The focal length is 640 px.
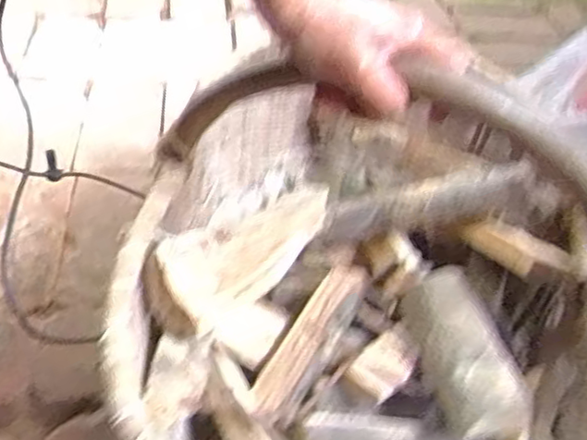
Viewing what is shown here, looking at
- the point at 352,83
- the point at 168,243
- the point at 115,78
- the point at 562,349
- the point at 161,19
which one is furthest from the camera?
the point at 161,19

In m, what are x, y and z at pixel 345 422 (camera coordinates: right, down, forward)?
(0.040, 0.160, 0.516)

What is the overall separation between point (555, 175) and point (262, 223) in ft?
0.90

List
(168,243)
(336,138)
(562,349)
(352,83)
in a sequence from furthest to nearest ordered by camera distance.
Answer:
(336,138) > (562,349) > (168,243) > (352,83)

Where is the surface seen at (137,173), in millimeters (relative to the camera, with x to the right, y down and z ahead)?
(-211, -63, 843)

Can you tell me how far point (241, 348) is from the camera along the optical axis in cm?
56.4

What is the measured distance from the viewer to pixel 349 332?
1.870 ft

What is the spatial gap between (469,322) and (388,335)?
0.213 ft

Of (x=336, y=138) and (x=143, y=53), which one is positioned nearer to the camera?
(x=336, y=138)

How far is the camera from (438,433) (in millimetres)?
501

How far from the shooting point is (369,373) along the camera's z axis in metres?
0.52

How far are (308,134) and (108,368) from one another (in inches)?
17.55

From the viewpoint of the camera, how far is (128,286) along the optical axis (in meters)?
0.42

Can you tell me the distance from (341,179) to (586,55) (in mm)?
381

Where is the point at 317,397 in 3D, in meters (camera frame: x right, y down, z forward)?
(0.019, 0.146, 0.538)

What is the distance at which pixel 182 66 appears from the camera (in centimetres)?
106.9

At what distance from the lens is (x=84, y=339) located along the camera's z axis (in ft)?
2.10

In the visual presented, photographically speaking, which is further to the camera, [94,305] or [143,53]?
[143,53]

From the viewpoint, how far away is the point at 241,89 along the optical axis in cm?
45.2

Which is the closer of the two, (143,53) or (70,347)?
(70,347)

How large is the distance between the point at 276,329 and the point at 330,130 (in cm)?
26.2

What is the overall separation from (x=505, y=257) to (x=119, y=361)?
326 millimetres

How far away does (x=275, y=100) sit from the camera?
70.6cm
